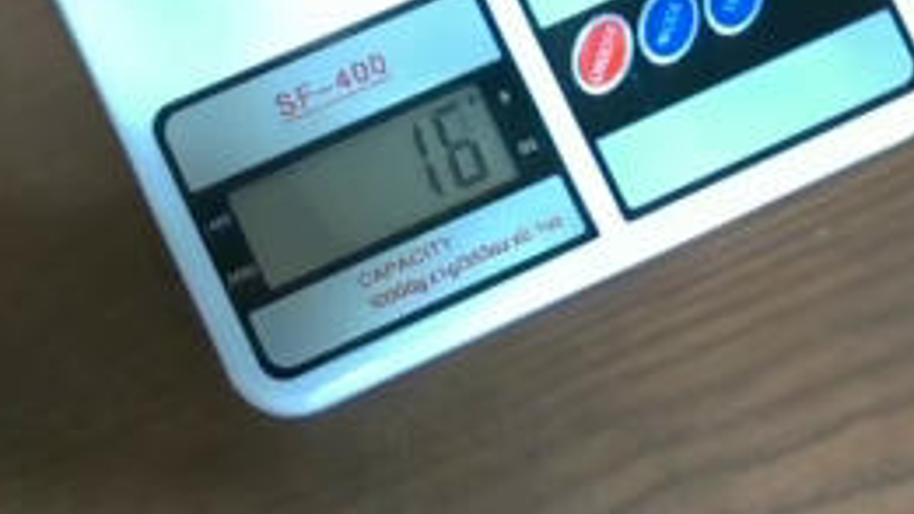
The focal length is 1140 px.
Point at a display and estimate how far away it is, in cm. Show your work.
Location: (397, 173)
Edges: (249, 240), (495, 130)
Apparent size = √((495 - 249)² + (240 - 130)²) = 269 px
Physical size ≈ 5.1 cm
Depth = focal length · physical size / apparent size = 1140 · 5.1 / 269 = 21.6 cm
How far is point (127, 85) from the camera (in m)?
0.211
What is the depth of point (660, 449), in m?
0.219
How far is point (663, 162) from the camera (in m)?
0.215
